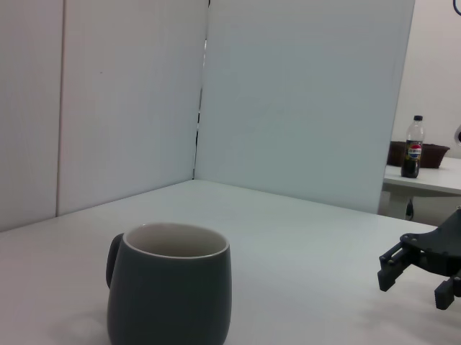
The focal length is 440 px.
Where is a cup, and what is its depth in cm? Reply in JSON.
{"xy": [168, 271], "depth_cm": 28.9}
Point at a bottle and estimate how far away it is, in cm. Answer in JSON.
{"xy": [415, 133], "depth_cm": 165.4}
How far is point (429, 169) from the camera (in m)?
1.891
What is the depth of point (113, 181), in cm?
73.1
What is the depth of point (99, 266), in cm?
48.0
